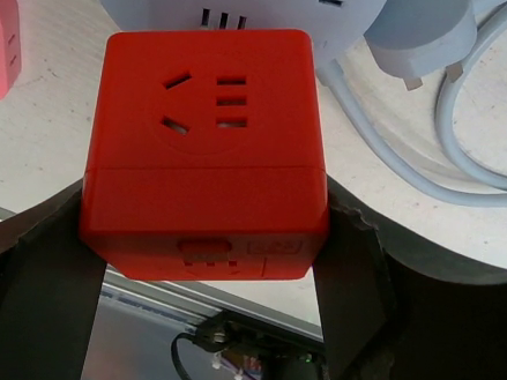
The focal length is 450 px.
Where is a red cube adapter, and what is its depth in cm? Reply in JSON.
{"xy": [206, 174], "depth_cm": 10.8}
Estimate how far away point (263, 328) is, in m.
0.435
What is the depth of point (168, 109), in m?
0.116
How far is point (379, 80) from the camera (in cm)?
20.3
